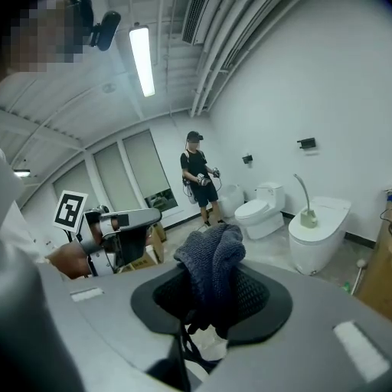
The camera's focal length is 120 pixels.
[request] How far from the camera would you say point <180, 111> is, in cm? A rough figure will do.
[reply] 270 cm.
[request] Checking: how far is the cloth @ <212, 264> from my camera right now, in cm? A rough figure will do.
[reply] 8 cm.
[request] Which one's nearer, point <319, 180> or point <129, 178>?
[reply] Point <319, 180>.
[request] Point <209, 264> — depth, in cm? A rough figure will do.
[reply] 8 cm.
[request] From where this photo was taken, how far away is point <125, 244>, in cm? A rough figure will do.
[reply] 21 cm.
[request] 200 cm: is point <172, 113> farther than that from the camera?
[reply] Yes.
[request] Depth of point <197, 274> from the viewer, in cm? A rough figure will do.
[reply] 8 cm.
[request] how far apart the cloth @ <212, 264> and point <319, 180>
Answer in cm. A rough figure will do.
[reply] 158 cm.
